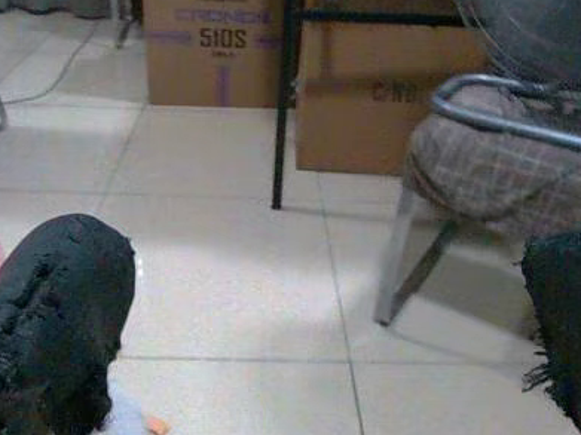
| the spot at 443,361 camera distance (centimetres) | 107.4 |
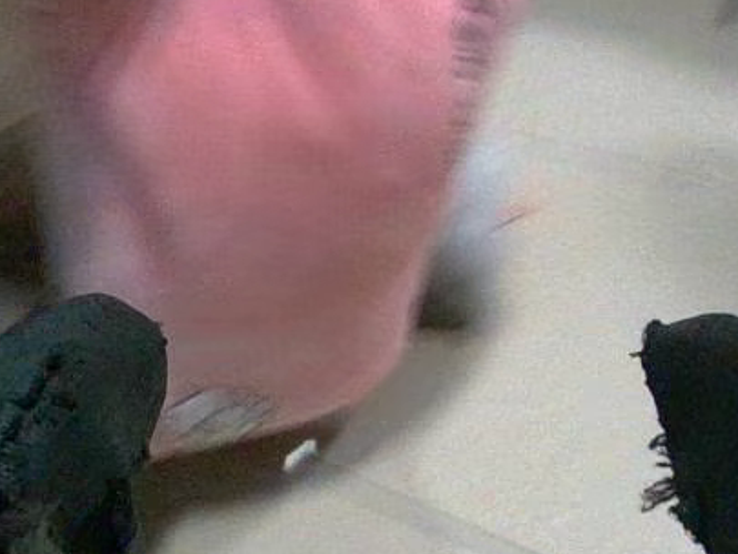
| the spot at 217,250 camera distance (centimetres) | 41.0 |
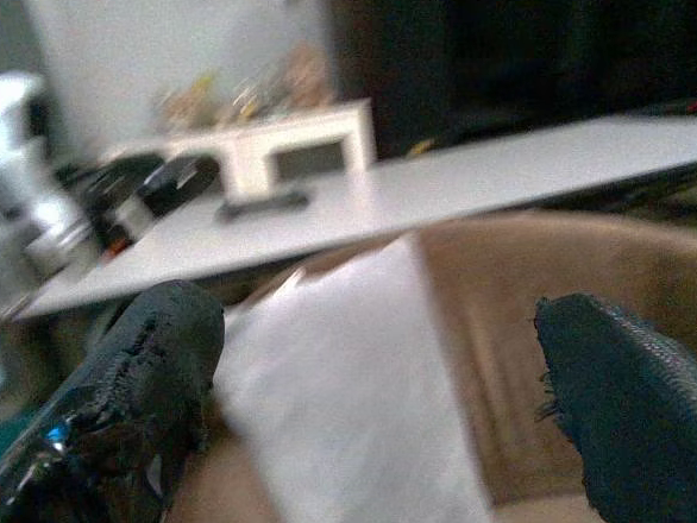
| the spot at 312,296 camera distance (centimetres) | 49.9 |
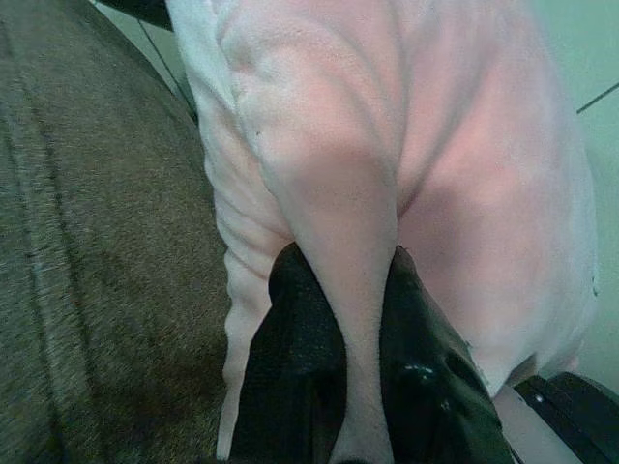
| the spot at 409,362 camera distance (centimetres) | 6.0 |
